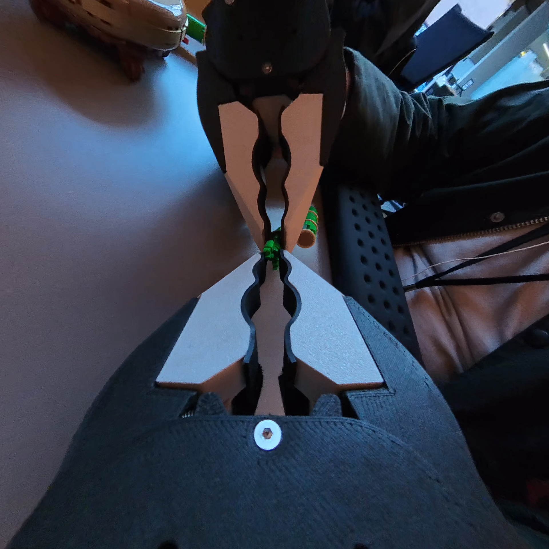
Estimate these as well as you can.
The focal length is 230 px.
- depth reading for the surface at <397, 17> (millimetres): 724
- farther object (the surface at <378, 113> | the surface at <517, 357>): surface at <378, 113>
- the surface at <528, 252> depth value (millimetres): 254
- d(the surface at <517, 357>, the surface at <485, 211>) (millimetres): 171
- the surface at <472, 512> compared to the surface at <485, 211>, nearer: surface at <472, 512>
